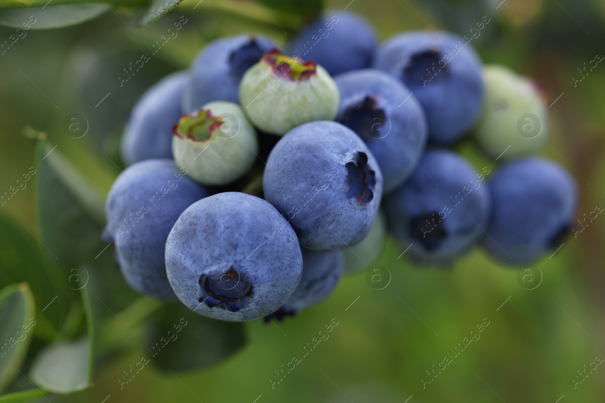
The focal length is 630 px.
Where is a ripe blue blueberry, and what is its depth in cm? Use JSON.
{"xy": [148, 220], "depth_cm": 7.0}
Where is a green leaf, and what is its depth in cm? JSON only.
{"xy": [67, 210], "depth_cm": 9.0}
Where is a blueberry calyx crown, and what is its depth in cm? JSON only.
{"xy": [290, 66], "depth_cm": 7.0}
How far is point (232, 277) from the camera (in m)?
0.062
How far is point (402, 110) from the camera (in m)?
0.078
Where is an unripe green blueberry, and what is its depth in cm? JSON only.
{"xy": [287, 93], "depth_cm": 7.0}
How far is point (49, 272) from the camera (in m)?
0.091
